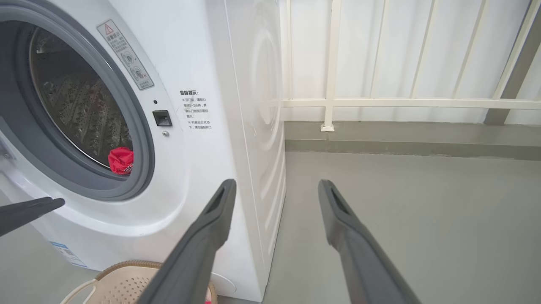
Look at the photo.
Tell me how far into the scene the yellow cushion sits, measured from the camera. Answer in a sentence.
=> I can't find the yellow cushion in this picture.
Locate a latch with one point.
=> (162, 118)
Compute the depth of pixel (457, 282) in camera coordinates. Tell me briefly.
=> Looks like 519mm.
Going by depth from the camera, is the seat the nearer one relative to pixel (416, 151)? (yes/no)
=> No seat in view, so I can't say.
